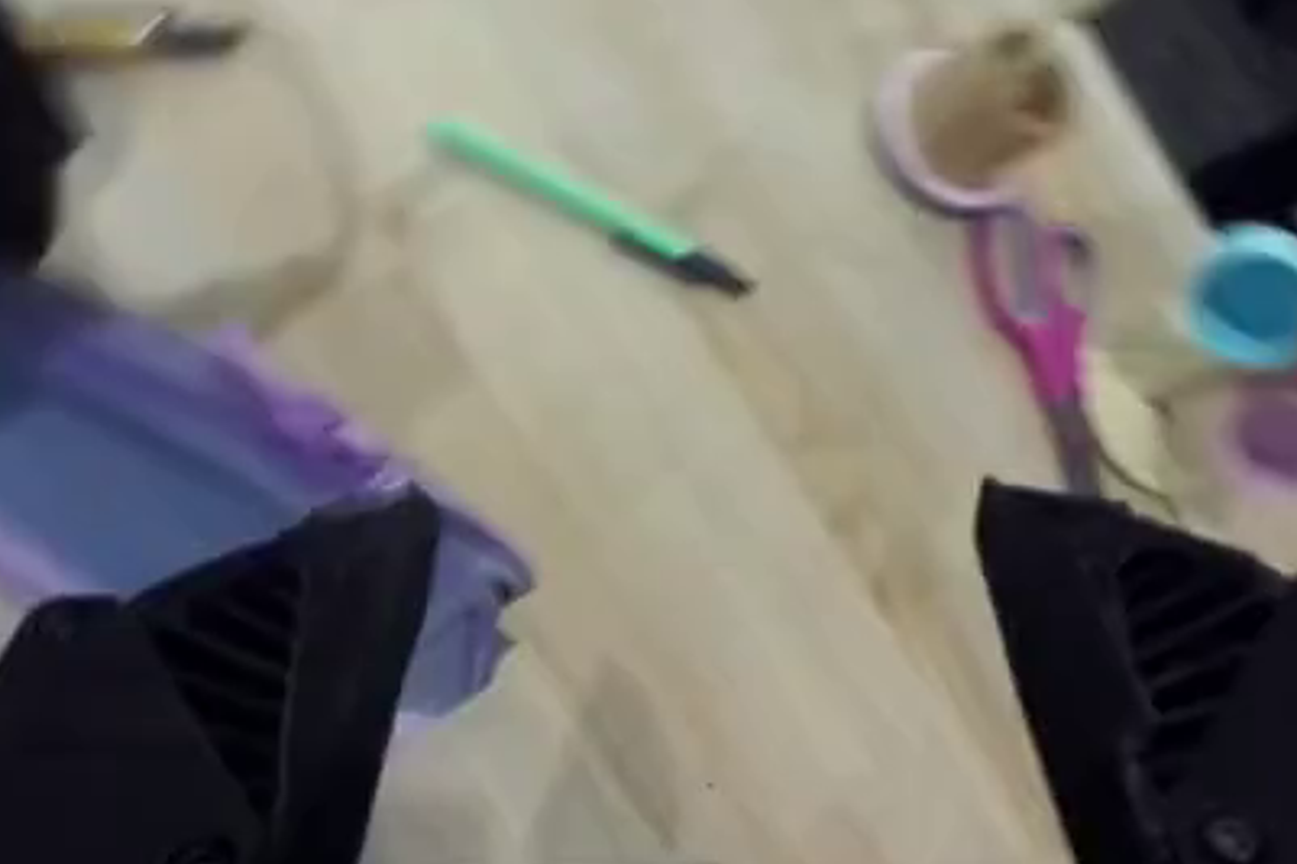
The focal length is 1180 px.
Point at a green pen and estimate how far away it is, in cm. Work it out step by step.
Pixel: (645, 237)
Opposite edges: (429, 126), (748, 290)
Size in the image = √((748 - 429)² + (290 - 126)²) = 359 px
Actual size ≈ 14.6 cm
Depth = focal length · actual size / size in the image = 1180 · 14.6 / 359 = 48.0 cm
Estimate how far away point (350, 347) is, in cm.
43.2
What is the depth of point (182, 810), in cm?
11.1
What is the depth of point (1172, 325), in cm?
61.7
